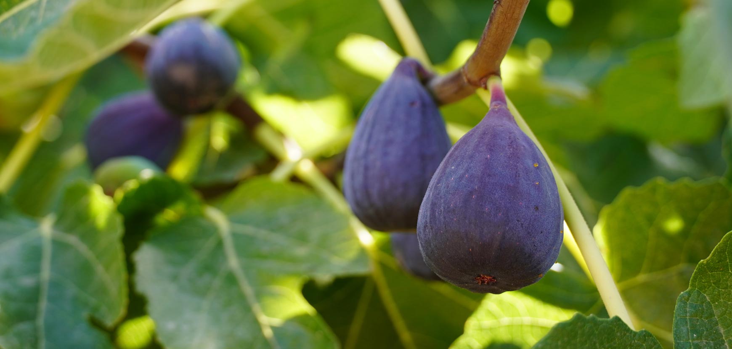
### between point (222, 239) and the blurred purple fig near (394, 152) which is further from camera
Point (222, 239)

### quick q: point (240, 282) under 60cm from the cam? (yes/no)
Yes

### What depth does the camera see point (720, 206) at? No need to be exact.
40cm

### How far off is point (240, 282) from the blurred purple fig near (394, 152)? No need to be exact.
11cm

